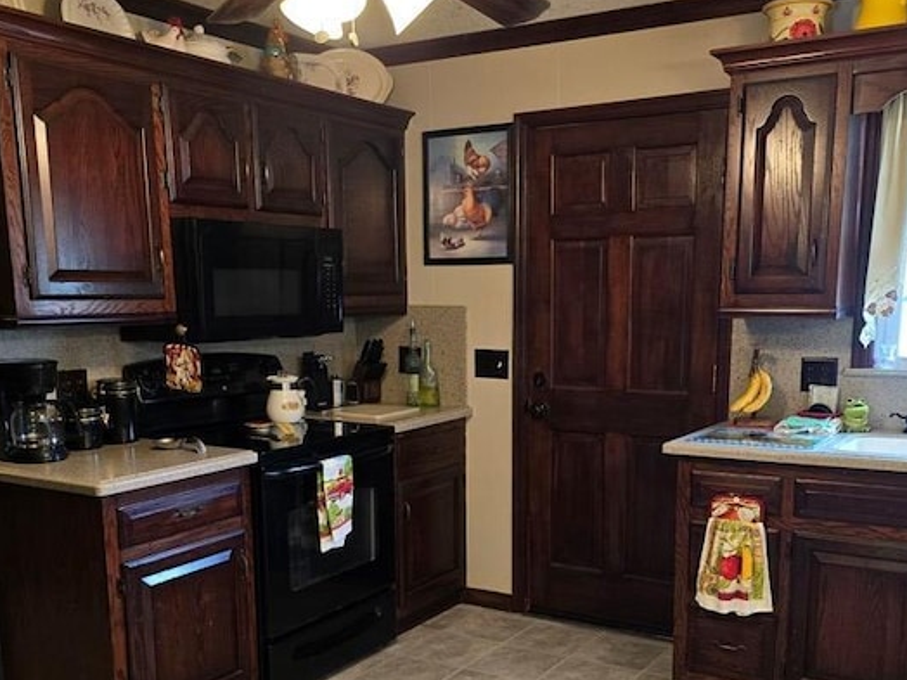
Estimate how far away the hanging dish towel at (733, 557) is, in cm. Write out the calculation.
Edge pixels: (735, 496), (735, 616)
Real span: about 39.0 cm
Apparent span = 616 - 496 = 120 px
Focal length: about 960 px
Depth = focal length * real span / apparent span = 960 * 39.0 / 120 = 312.0 cm
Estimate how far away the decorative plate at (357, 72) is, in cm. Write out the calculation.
Edge pixels: (323, 63), (393, 84)
Real span: about 31.0 cm
Apparent span = sqrt((393 - 323)^2 + (84 - 63)^2) = 73 px
Depth = focal length * real span / apparent span = 960 * 31.0 / 73 = 407.7 cm
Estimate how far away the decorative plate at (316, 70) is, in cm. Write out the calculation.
Edge pixels: (294, 76), (344, 76)
Real span: about 20.7 cm
Apparent span = 344 - 294 = 50 px
Depth = focal length * real span / apparent span = 960 * 20.7 / 50 = 397.4 cm
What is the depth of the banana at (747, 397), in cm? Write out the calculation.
Edge pixels: (765, 369), (734, 421)
Real span: about 22.3 cm
Apparent span = sqrt((765 - 734)^2 + (421 - 369)^2) = 61 px
Depth = focal length * real span / apparent span = 960 * 22.3 / 61 = 351.0 cm
